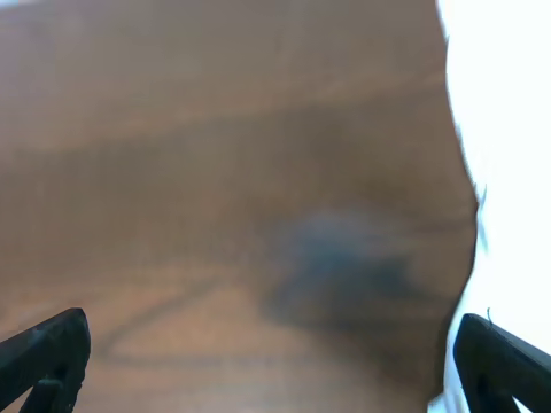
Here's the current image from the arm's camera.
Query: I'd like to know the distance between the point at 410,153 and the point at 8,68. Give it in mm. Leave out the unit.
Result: 527
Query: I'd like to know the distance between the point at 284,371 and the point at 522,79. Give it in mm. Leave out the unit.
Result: 351
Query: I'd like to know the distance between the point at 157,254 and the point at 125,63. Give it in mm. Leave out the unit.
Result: 276
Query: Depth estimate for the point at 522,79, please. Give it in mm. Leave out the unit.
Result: 363
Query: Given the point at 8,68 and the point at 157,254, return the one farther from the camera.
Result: point at 8,68
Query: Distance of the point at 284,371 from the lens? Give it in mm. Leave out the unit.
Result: 267
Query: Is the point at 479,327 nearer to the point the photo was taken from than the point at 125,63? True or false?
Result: true
